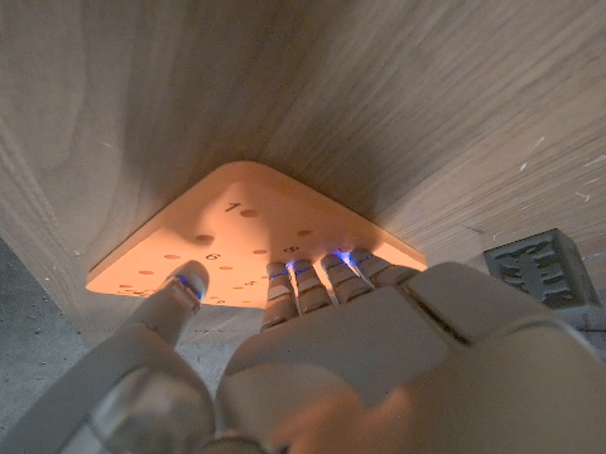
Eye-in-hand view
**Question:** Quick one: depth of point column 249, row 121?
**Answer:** 2.9 inches

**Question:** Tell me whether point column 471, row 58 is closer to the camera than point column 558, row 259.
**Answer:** Yes

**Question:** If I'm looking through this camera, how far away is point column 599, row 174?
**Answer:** 3.7 inches

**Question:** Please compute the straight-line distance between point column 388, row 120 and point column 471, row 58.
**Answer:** 0.8 inches

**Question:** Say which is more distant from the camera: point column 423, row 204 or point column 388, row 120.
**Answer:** Point column 423, row 204

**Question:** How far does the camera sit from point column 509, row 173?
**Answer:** 3.7 inches

